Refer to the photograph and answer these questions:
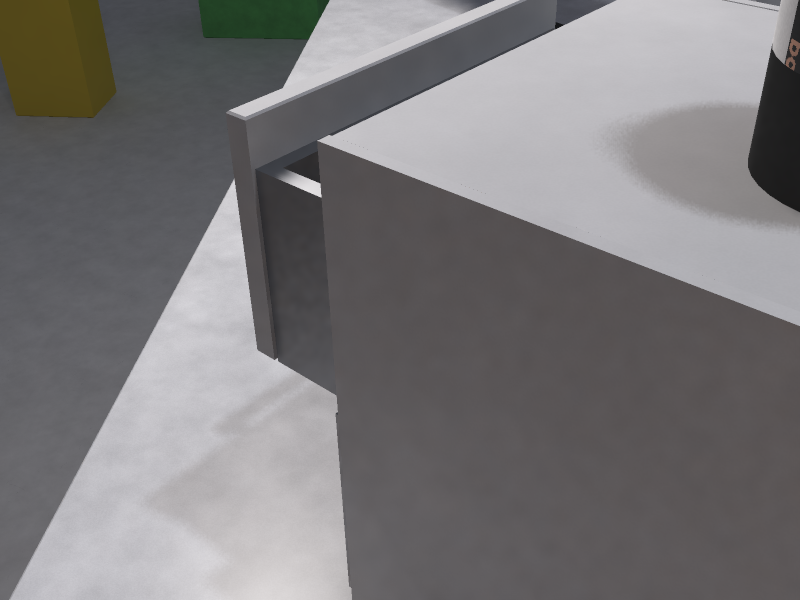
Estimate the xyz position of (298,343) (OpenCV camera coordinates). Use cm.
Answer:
(-4.6, 2.0, 42.4)

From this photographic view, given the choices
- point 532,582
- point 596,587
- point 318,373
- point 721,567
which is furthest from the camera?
point 318,373

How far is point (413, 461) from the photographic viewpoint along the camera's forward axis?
0.384 metres

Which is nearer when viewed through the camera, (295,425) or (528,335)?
(528,335)

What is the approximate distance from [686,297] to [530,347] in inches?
2.51

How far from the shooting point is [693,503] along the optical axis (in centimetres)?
29.1

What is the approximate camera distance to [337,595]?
50.0cm

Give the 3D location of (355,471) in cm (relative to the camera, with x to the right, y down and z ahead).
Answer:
(-2.0, 7.6, 41.9)

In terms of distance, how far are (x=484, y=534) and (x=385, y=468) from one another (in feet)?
0.173

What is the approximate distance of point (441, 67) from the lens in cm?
45.6

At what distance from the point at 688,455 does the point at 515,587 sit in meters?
0.122

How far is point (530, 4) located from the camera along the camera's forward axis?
0.494 metres

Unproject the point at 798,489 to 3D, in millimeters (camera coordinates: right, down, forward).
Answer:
(111, 53, 262)

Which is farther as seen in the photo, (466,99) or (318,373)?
(318,373)

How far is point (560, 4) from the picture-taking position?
130.5 cm

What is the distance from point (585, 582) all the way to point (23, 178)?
2.714 metres

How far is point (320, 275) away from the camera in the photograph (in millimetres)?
389

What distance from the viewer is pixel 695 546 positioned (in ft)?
0.979

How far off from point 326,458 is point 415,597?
0.539 ft

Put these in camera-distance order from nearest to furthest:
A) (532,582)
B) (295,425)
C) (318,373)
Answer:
(532,582) < (318,373) < (295,425)

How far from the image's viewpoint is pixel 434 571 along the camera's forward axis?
412 mm

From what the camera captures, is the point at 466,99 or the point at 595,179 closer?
the point at 595,179

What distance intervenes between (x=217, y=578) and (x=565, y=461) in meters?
0.263
